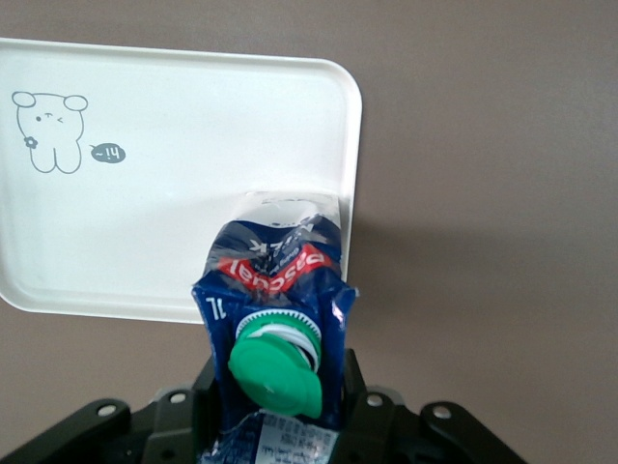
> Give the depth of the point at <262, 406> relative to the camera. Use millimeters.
129mm.
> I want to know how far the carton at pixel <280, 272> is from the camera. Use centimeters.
14.6cm.
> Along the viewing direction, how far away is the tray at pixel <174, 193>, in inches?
12.3in.
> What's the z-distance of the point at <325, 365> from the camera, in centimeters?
13.3cm.
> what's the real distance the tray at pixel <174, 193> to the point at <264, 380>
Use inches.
9.0in.
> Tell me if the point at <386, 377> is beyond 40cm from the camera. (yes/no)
No.
